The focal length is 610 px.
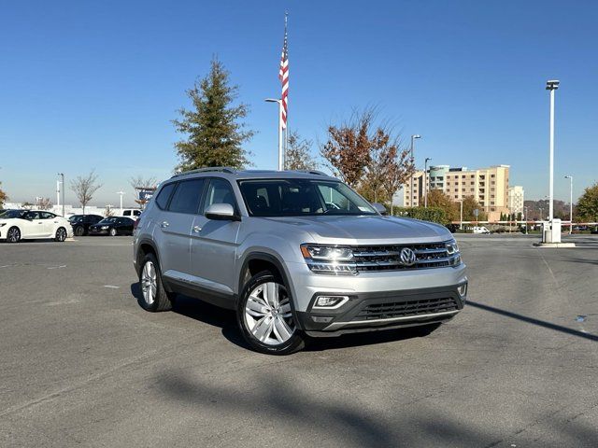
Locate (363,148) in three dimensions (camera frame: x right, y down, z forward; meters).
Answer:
(3.27, -3.84, 31.05)

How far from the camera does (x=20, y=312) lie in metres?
8.25

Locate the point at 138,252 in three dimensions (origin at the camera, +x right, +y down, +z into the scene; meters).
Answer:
(-2.27, 0.40, 8.60)

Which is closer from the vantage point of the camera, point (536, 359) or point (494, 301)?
point (536, 359)

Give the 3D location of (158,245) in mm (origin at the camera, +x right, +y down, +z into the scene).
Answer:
(-1832, 274, 7914)

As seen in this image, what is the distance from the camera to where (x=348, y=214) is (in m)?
6.62

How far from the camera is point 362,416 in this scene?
405 centimetres

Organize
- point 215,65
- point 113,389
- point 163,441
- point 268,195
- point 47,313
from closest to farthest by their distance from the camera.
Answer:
point 163,441, point 113,389, point 268,195, point 47,313, point 215,65

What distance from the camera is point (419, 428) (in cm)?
383

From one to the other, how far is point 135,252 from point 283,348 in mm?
3902

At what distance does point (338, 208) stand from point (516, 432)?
3.47 m

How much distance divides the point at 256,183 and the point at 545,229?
70.9 ft

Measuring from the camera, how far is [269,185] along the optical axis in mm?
6836

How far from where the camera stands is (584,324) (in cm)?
732

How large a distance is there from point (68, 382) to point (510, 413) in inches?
134

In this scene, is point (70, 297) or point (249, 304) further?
point (70, 297)

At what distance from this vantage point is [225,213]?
6199 mm

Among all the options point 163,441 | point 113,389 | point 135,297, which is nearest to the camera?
point 163,441

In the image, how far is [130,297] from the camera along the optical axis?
31.8 ft

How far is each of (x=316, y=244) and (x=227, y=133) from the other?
95.6ft

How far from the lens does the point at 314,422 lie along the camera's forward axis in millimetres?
3967

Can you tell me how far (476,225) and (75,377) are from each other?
77.4 m
